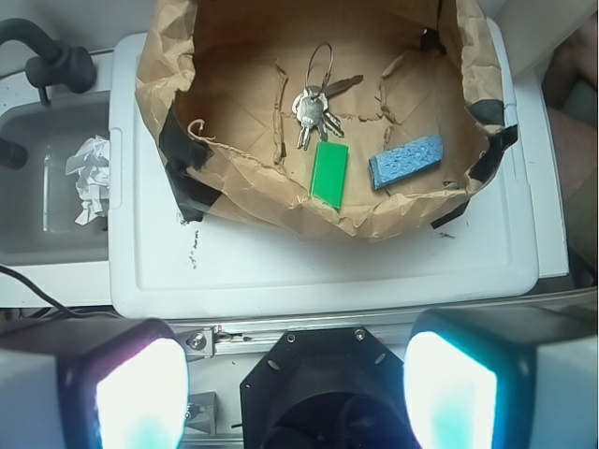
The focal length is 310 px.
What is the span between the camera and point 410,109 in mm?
297

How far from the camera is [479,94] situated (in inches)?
7.53

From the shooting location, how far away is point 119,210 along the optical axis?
29.7 centimetres

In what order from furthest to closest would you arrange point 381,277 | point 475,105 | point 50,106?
point 50,106 > point 381,277 > point 475,105

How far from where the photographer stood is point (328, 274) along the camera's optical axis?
0.939 ft

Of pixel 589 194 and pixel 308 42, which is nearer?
pixel 308 42

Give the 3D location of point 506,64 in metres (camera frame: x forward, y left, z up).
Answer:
(0.294, -0.229, 0.170)

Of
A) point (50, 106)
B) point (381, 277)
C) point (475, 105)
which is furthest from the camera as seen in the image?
point (50, 106)

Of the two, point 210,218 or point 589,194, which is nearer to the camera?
point 210,218

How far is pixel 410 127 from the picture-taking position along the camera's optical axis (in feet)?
0.969

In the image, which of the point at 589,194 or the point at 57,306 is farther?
the point at 589,194

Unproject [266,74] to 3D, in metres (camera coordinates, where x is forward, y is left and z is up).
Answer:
(0.304, 0.018, 0.155)

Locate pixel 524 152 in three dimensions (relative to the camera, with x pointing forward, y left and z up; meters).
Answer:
(0.293, -0.241, 0.077)

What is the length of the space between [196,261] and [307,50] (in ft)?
0.776

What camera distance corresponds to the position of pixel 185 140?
17.2 centimetres

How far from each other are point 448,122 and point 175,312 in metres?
0.315

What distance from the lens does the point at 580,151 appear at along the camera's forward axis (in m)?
0.388

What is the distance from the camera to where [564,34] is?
216 millimetres

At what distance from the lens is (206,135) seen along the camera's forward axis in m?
0.301

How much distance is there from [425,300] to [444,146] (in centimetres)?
14.6

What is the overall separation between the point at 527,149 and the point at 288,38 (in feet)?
0.868

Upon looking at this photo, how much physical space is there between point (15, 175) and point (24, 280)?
0.124m

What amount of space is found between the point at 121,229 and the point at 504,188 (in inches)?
14.82
